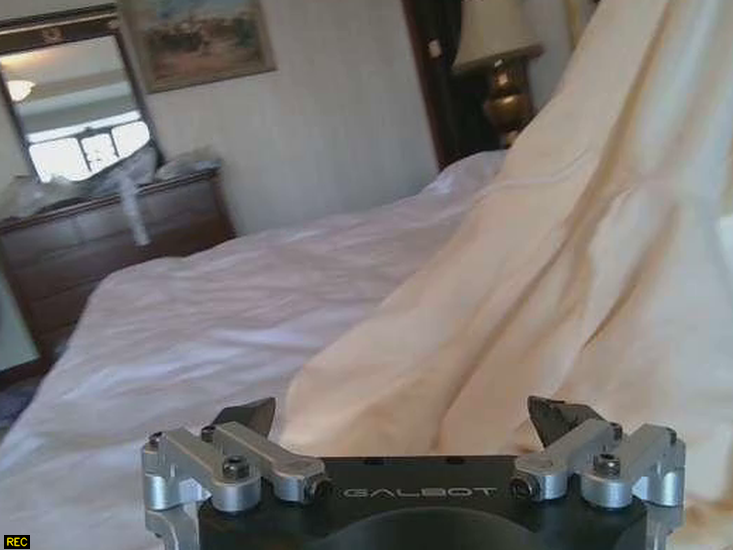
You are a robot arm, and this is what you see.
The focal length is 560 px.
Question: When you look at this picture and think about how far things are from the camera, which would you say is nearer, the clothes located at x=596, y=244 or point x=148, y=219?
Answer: the clothes located at x=596, y=244

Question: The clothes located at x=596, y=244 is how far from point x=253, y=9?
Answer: about 3.71 meters

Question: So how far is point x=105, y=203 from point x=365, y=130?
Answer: about 1.77 meters

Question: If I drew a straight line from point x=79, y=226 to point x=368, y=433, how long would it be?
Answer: about 2.98 meters

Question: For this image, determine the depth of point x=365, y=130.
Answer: about 3.85 meters

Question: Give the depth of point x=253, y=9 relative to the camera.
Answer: about 3.48 meters

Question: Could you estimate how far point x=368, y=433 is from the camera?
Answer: about 0.29 meters

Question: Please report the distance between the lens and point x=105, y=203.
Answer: about 2.89 meters

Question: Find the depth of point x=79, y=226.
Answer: about 2.86 meters

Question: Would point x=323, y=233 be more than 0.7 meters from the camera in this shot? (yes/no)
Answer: yes

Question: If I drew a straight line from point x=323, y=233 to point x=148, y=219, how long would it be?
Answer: about 1.84 meters

